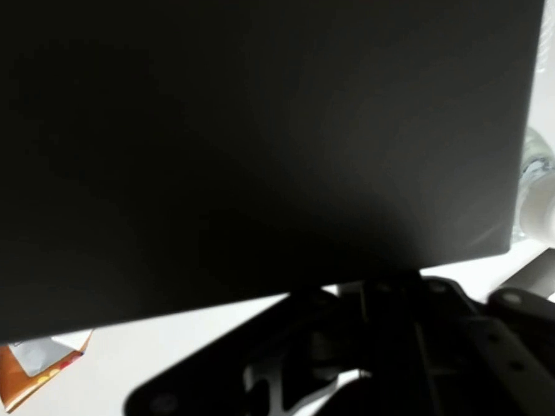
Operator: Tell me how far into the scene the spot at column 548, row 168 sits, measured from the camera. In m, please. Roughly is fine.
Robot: 0.17 m
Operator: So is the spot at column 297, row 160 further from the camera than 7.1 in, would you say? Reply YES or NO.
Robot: NO
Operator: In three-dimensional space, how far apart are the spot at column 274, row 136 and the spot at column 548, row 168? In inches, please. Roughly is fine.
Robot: 5 in
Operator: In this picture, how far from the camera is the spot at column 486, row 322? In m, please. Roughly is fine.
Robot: 0.10 m
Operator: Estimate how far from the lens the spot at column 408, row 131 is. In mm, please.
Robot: 110 mm
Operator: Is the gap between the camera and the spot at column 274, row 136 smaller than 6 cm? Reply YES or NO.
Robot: NO
